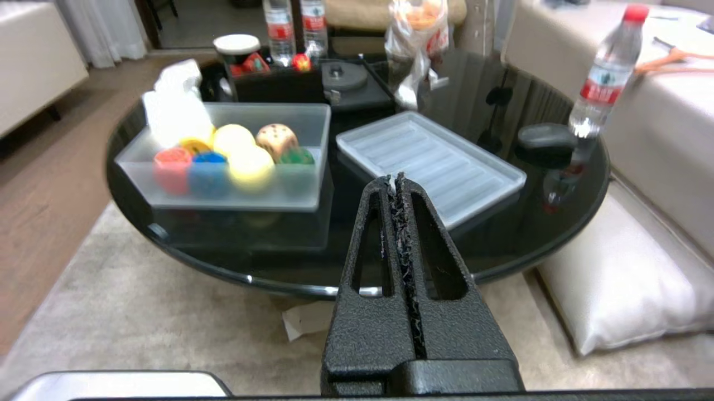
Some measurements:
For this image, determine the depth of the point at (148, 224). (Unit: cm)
47.8 centimeters.

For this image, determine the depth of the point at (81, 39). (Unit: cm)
193.7 centimeters.

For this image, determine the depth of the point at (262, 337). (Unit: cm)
79.3 centimeters.

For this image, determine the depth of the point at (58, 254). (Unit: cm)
97.7 centimeters.

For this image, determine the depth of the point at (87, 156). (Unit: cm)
134.8 centimeters.

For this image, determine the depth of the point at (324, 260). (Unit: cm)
43.3 centimeters.

